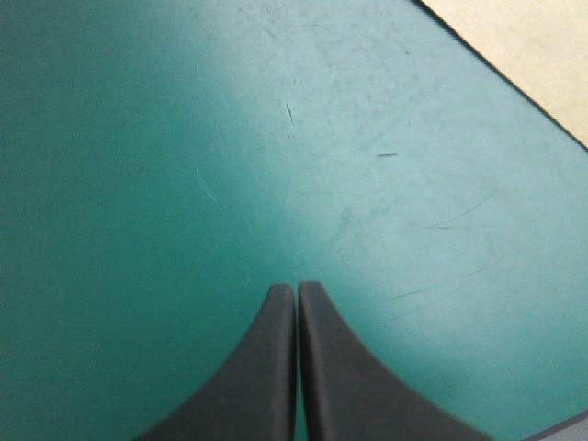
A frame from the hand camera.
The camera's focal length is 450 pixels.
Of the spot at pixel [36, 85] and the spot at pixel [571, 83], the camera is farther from the spot at pixel [36, 85].
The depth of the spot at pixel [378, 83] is 21.8 centimetres.
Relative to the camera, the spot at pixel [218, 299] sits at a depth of 20.8 centimetres.
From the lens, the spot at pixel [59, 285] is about 21.9 centimetres away.
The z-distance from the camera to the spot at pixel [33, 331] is 21.6 centimetres.
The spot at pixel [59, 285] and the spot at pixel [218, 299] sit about 7.8 centimetres from each other.
